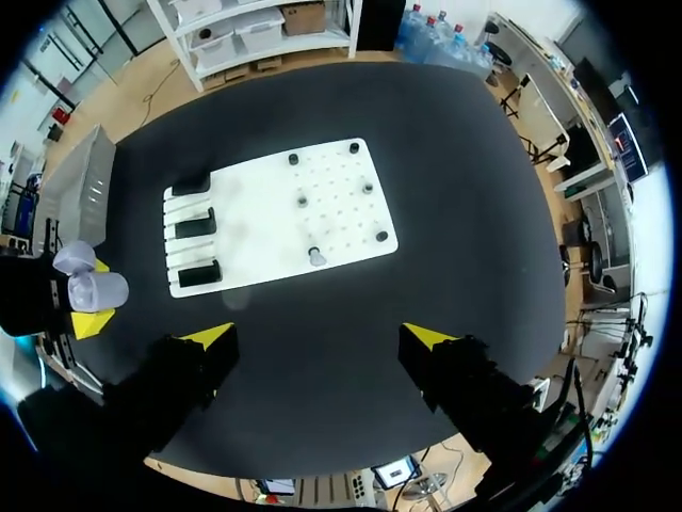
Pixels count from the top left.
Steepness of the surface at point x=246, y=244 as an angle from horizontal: 1 degree
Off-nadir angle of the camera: 8 degrees
